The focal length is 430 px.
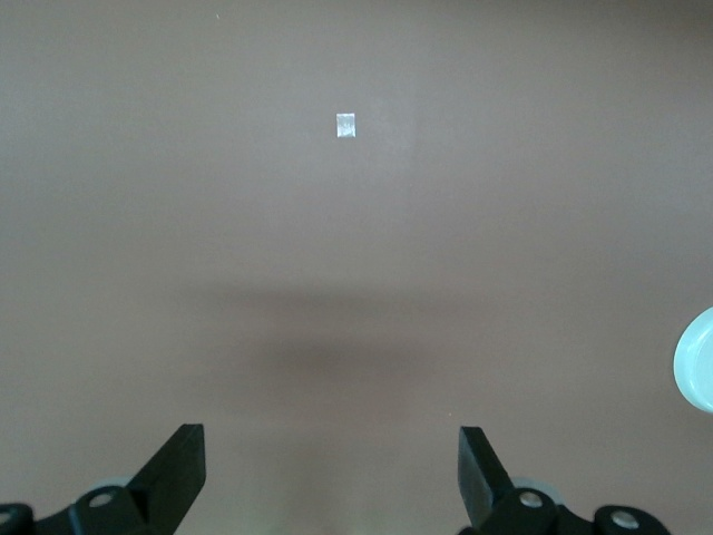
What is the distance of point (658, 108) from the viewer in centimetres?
56.9

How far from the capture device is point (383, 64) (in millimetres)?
553

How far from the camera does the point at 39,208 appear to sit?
1.906 ft

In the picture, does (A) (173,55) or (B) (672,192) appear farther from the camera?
(B) (672,192)

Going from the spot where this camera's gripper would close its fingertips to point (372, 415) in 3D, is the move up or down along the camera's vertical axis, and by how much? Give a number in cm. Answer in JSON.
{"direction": "down", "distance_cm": 15.1}

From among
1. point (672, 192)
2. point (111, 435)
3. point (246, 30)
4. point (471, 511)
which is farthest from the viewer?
point (111, 435)

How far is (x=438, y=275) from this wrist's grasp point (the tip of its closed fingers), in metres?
0.461

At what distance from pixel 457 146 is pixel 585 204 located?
19.6cm

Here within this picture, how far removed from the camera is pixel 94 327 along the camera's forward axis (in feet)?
2.009

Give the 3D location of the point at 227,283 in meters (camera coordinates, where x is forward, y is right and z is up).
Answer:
(0.604, -0.185, -0.016)

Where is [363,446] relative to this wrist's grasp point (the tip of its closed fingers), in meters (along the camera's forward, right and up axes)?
(0.489, 0.016, -0.201)

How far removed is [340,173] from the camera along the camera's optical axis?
0.578 metres

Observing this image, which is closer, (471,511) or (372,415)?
(471,511)

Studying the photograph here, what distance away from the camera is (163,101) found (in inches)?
21.98

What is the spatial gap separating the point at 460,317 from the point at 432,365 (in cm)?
8.2

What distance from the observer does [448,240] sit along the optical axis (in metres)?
0.597

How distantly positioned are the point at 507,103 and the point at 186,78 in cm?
41.9

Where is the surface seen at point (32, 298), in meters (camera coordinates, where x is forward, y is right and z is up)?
(0.603, -0.461, -0.036)

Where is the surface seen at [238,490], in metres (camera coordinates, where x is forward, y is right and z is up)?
(0.664, -0.187, -0.338)

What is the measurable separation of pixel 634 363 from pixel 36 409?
0.890 meters

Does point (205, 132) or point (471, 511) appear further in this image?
point (205, 132)

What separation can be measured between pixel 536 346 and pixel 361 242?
0.297 meters

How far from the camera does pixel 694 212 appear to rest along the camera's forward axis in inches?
23.44

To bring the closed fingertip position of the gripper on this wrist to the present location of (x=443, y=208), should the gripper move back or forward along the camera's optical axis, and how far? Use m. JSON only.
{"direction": "forward", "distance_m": 0.425}

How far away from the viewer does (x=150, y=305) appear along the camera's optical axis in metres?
0.608

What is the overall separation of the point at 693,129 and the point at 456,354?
0.441 m

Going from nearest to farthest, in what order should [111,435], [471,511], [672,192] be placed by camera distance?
[471,511], [672,192], [111,435]
